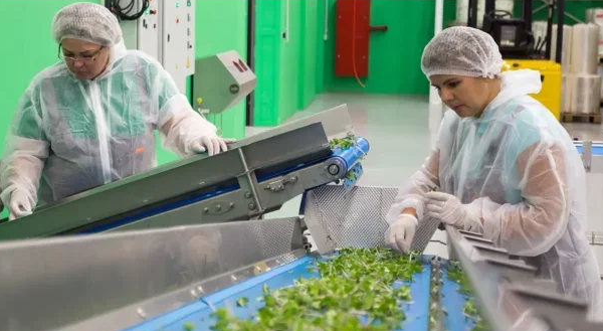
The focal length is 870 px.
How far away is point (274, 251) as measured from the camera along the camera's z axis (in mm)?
2726

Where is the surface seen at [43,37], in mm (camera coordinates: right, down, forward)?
(-1267, -627, 4269)

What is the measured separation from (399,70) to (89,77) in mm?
10225

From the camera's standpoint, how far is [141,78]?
11.1 ft

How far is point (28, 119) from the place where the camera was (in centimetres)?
325

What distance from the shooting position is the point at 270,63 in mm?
9345

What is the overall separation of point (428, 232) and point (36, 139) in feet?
4.94

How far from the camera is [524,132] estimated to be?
2.44 m

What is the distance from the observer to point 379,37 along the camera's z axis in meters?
13.1

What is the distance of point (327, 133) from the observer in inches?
133

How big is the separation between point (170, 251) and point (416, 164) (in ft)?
17.4

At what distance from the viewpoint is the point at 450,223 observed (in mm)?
2540

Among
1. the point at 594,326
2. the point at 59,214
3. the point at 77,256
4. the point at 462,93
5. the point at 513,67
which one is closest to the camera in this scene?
the point at 594,326

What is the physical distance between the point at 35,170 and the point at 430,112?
26.7 feet

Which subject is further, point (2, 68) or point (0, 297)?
point (2, 68)

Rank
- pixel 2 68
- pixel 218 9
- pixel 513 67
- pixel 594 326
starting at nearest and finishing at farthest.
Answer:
pixel 594 326 → pixel 2 68 → pixel 218 9 → pixel 513 67

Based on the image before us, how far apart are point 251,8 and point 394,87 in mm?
4924

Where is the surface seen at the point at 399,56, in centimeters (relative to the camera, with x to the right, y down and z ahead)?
(147, -163, 1312)

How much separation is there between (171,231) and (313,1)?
33.0 feet

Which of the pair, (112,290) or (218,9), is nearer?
(112,290)

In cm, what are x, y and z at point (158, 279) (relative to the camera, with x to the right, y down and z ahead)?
(-35, 28, 214)

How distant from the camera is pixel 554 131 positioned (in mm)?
2435

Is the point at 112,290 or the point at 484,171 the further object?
the point at 484,171
